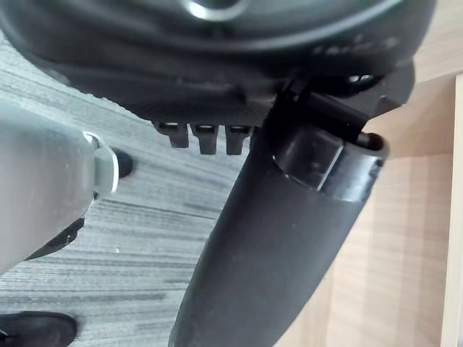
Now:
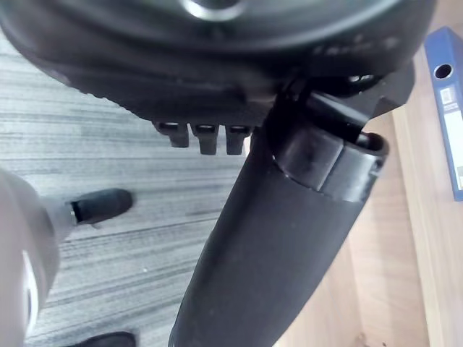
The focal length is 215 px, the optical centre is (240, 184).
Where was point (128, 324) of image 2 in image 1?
[75, 308]
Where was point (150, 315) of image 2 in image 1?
[104, 305]
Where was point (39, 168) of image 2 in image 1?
[41, 95]
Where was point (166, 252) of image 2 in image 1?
[147, 238]
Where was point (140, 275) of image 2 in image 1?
[110, 254]
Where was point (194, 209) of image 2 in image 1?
[193, 201]
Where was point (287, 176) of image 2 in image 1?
moved
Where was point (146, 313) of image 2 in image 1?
[101, 301]
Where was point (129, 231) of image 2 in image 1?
[115, 201]
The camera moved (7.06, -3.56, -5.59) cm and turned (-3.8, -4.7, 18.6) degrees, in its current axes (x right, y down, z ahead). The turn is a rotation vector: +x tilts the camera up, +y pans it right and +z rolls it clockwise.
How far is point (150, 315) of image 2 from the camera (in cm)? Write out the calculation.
Same point in image 1: (104, 305)
Lens distortion: small
Corrected for the turn = (104, 305) rotated by (3.8, 4.7, -18.6) degrees = (171, 314)
Parallax in x = 171 − 150 = 21 px
Pixels from centre = 171 − 240 = -69 px
Depth = (focal length × move right − pixels from centre × move ahead) ÷ parallax = (215 × 7.06 − (-69) × (-5.59)) ÷ 21 = (1517.9 − 385.71) ÷ 21 = 1132.19 ÷ 21 = 53.9 cm
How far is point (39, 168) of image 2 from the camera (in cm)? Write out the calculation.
Same point in image 1: (41, 95)
Lens distortion: small
Corrected for the turn = (41, 95) rotated by (3.8, 4.7, -18.6) degrees = (49, 148)
Parallax in y = 148 − 168 = -20 px
Pixels from centre = 148 − 184 = -36 px
Depth = (focal length × move down − pixels from centre × move ahead) ÷ parallax = (215 × (-3.56) − (-36) × (-5.59)) ÷ (-20) = (-765.4 − 201.24) ÷ (-20) = -966.64 ÷ (-20) = 48.3 cm
